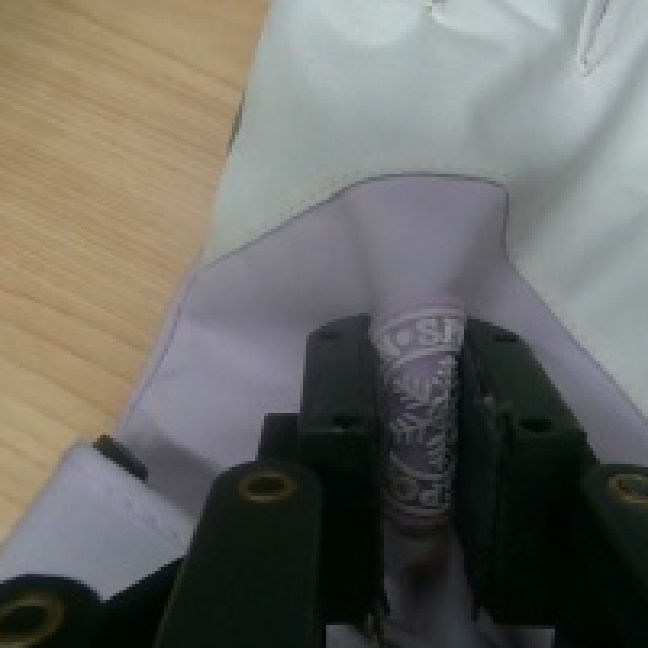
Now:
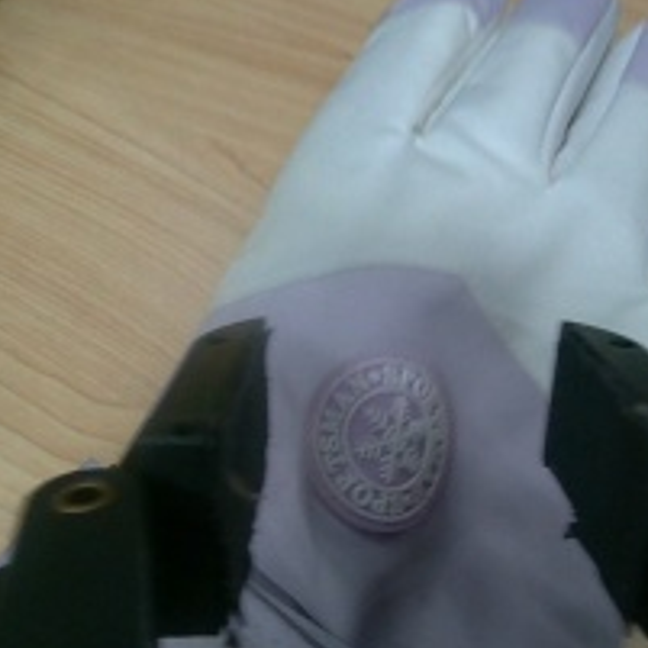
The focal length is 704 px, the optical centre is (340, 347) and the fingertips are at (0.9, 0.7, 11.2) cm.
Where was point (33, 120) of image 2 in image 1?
[106, 61]
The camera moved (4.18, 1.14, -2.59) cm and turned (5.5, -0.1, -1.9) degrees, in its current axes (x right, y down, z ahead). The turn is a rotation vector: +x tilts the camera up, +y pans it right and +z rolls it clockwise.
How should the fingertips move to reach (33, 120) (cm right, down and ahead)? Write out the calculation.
Match in image 1: (106, 61)
Lens distortion: small
Without the rotation = (106, 61) rotated by (-5.5, 0.1, 1.9) degrees = (123, 130)
Disparity in x = 123 - 33 = 90 px
Pixels from centre = 123 - 340 = -217 px
Depth = (focal length × move right - pixels from centre × move ahead) / disparity = (704 × 4.18 - (-217) × (-2.59)) / 90 = (2942.72 - 562.03) / 90 = 2380.69 / 90 = 26.5 cm
Right of the camera = (x - centre x) × depth / focal length = (33 - 340) × 26.5 / 704 = -11.6 cm
Down from the camera = (y - centre y) × depth / focal length = (120 - 347) × 26.5 / 704 = -8.5 cm
Offset = (right, down, depth) - fingertips = (-11.6, -8.5, 26.5) - (0.9, 0.7, 11.2) = (-12.5, -9.2, 15.3) cm
Would the fingertips close on that exact spot? no
